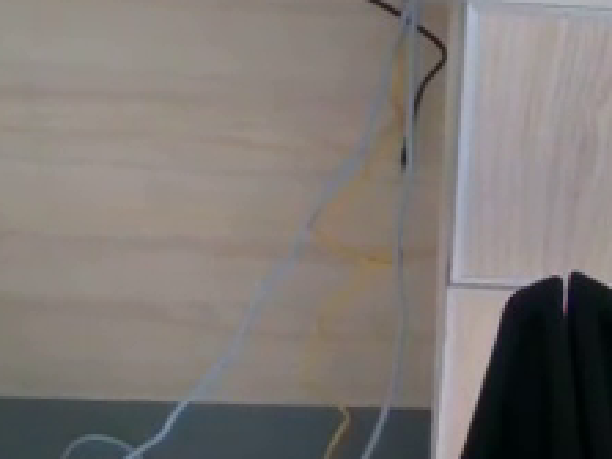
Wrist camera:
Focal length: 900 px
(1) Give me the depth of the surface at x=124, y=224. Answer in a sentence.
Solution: I'd say 40.6 inches.
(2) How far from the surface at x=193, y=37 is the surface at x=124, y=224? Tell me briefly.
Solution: Just about 9.9 inches.
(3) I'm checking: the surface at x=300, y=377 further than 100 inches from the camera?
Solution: No
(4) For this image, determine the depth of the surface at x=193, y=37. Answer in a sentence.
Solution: The camera is 33.9 inches from the surface at x=193, y=37.
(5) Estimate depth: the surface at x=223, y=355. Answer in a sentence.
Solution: It's about 45.8 inches away.
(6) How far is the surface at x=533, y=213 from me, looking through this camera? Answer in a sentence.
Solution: I'd say 13.2 inches.
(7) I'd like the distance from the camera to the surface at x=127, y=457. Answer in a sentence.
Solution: It's 47.1 inches away.
